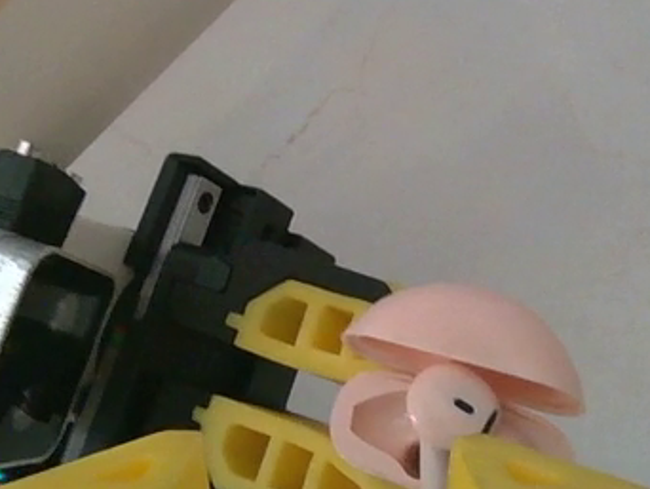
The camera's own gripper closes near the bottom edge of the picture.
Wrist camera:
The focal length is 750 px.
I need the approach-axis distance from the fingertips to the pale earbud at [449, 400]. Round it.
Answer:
approx. 4cm
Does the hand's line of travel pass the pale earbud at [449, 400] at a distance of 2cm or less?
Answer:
no
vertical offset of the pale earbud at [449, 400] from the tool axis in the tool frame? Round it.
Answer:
2cm down
